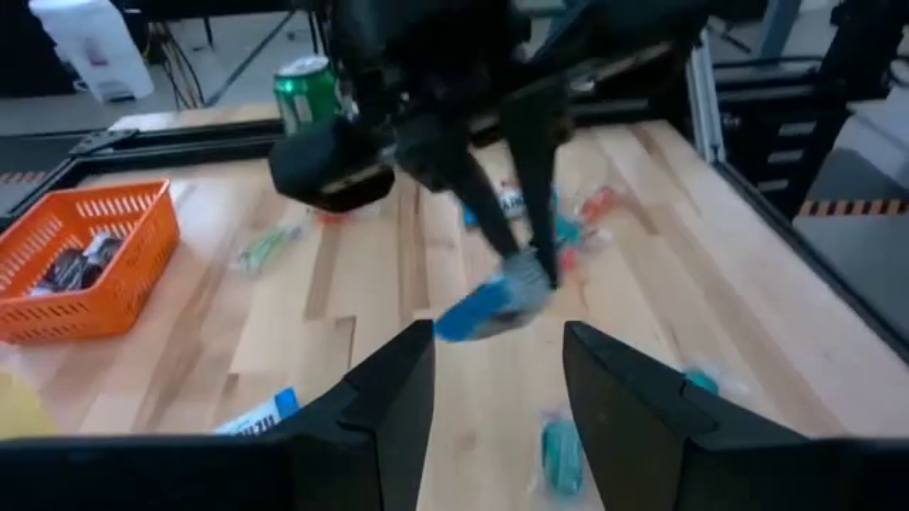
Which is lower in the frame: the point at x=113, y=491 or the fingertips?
the point at x=113, y=491
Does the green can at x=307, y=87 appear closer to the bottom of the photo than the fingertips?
no
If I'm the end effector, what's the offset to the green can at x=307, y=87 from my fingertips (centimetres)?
left 15 / up 6 / forward 36
